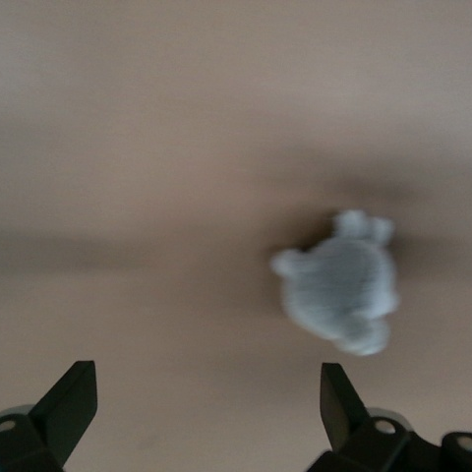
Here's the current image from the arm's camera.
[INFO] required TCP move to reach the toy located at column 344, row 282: Right: 102 millimetres / up: 14 millimetres / forward: 150 millimetres.
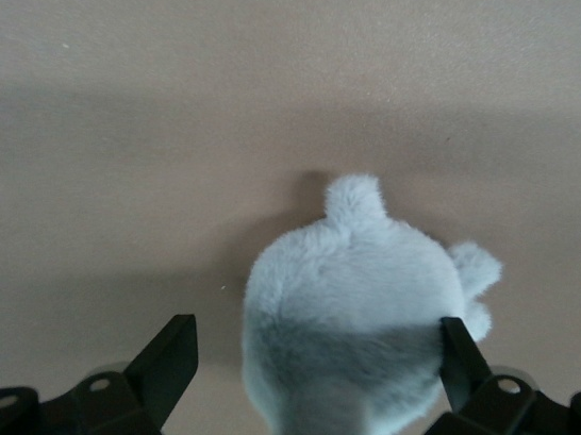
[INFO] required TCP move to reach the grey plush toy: Right: 15 millimetres / up: 16 millimetres / back: 21 millimetres.
